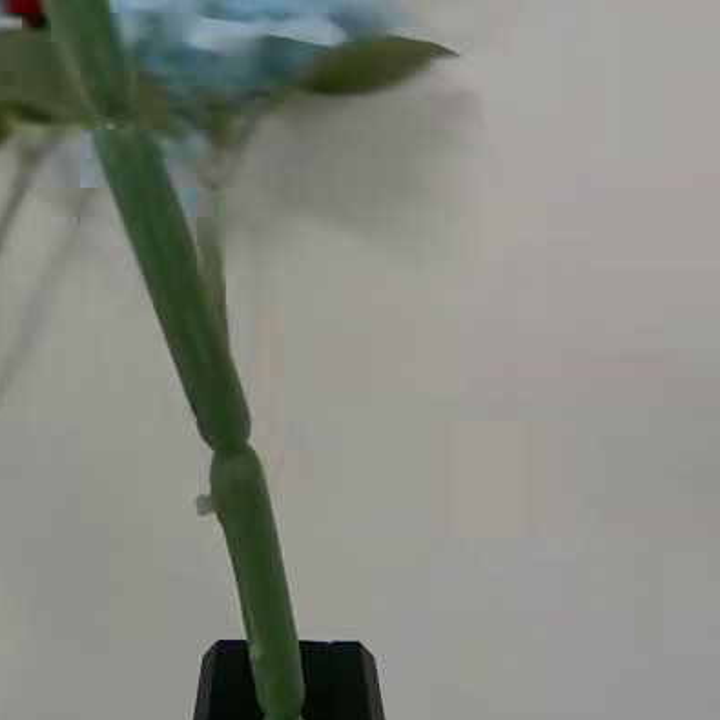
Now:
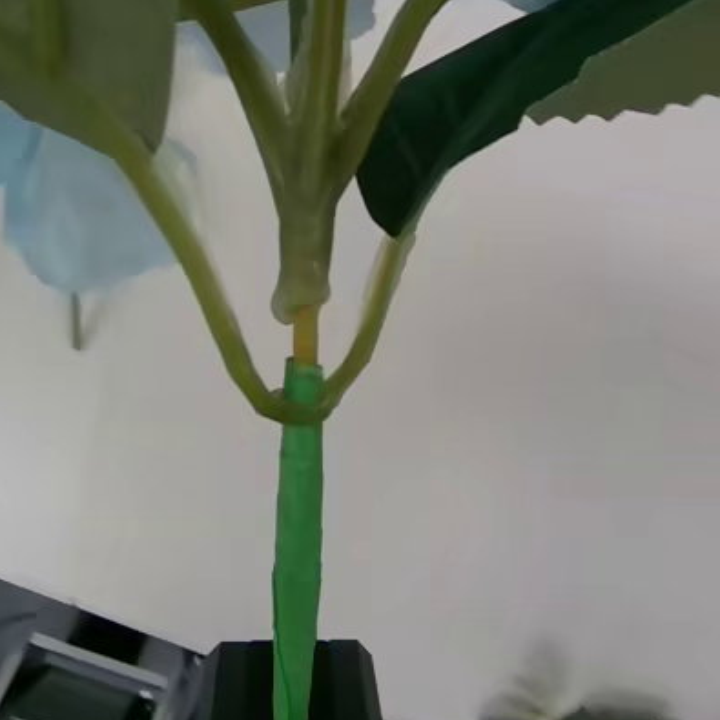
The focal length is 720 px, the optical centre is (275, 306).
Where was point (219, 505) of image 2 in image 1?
[90, 610]
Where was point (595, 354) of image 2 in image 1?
[499, 468]
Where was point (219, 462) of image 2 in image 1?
[96, 555]
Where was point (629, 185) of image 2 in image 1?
[532, 267]
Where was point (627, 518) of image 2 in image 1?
[547, 703]
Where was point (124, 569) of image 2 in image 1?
out of view
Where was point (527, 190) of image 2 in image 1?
[422, 268]
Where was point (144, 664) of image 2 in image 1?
out of view
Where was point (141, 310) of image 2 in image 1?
[46, 374]
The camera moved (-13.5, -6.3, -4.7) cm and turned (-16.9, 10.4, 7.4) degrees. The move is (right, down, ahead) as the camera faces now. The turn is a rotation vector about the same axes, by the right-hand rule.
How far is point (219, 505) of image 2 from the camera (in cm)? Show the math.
In image 1: (90, 610)
Lens distortion: small
With the camera's turn undone = (90, 610) rotated by (16.9, -10.4, -7.4) degrees = (-9, 420)
Disparity in x = -9 - 219 = -228 px
Pixels from centre = -9 - 275 = -284 px
Depth = (focal length * move right - pixels from centre * move ahead) / disparity = (720 * (-13.5) - (-284) * (-4.7)) / (-228) = (-9720 - 1334.8) / (-228) = -11054.8 / (-228) = 48.5 cm
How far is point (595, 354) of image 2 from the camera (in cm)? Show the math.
In image 1: (499, 468)
Lens distortion: small
With the camera's turn undone = (499, 468) rotated by (16.9, -10.4, -7.4) degrees = (363, 231)
Disparity in x = 363 - 595 = -232 px
Pixels from centre = 363 - 275 = 88 px
Depth = (focal length * move right - pixels from centre * move ahead) / disparity = (720 * (-13.5) - 88 * (-4.7)) / (-232) = (-9720 - (-413.6)) / (-232) = -9306.4 / (-232) = 40.1 cm
